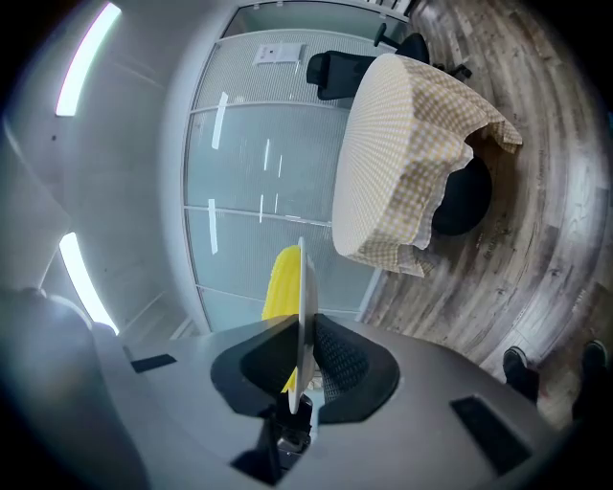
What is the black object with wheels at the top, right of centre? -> An office chair
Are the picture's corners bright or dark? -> The corners are dark because of the round fisheye view.
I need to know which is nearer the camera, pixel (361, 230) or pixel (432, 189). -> Should be pixel (432, 189).
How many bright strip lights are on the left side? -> Two
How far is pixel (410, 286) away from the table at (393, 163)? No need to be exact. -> Best guess: 114 centimetres.
